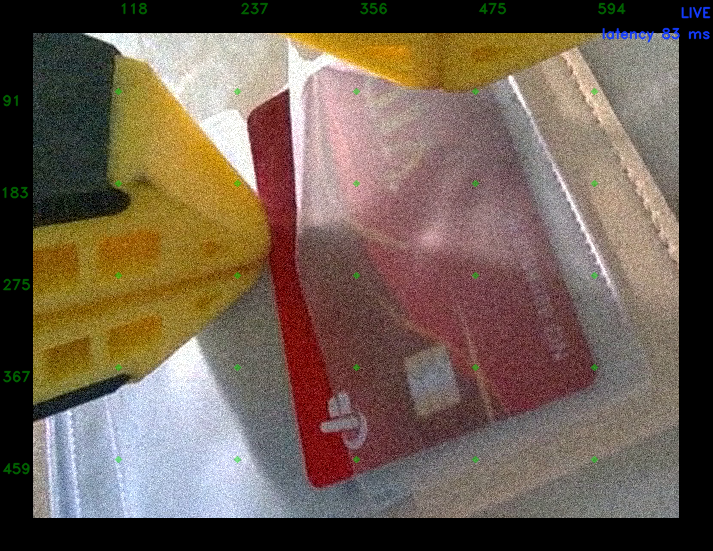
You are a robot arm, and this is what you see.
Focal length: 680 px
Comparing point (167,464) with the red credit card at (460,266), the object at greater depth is point (167,464).
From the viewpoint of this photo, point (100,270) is 116 mm away.
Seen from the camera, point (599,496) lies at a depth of 100 mm.
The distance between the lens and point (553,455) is 106 mm.
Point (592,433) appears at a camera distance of 104 mm.
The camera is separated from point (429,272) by 119 mm.
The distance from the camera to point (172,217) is 114 mm.
